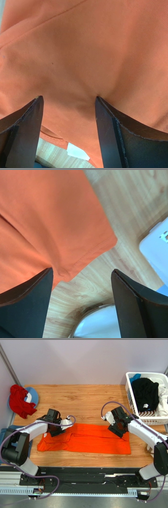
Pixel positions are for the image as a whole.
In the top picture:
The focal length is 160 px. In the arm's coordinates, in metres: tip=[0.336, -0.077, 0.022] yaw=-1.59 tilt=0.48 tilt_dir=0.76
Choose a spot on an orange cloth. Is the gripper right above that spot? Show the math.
Orange cloth: at (117, 47)
Where the gripper would land: (71, 99)
Offset right in the picture ≈ 0.035 m
Offset up in the picture ≈ 0.055 m
Picture right, in the arm's axes = (cos(yaw), sin(yaw)) = (cos(-1.59), sin(-1.59)) = (-0.019, -1.000)
Picture up, in the arm's axes = (-sin(yaw), cos(yaw)) = (1.000, -0.019)
Move = offset right × picture right + offset up × picture up = 0.035 × (-0.019, -1.000) + 0.055 × (1.000, -0.019) = (0.054, -0.036) m
Target = tip + move = (0.336, -0.077) + (0.054, -0.036) = (0.390, -0.113) m
Length of the move = √(0.054² + (-0.036)²) = 0.065 m
Lined up (within 0.02 m)? 0.065 ≥ 0.02, so no
